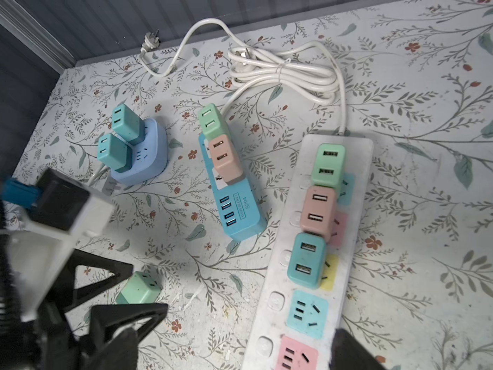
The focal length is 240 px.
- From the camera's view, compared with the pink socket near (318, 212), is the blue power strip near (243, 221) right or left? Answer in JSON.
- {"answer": "left"}
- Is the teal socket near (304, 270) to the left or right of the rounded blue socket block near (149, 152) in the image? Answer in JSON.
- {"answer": "right"}
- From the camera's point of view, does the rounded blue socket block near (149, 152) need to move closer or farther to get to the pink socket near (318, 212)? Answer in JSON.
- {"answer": "closer"}
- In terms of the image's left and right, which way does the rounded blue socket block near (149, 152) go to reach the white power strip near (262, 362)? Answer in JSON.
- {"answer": "right"}
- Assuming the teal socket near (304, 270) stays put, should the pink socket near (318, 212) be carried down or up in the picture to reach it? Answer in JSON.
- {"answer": "down"}
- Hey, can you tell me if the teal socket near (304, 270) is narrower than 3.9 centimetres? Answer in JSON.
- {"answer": true}
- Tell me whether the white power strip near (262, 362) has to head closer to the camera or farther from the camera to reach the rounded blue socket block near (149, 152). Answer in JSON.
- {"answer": "farther"}
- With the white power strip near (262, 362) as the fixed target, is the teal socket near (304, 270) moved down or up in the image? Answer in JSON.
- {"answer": "down"}
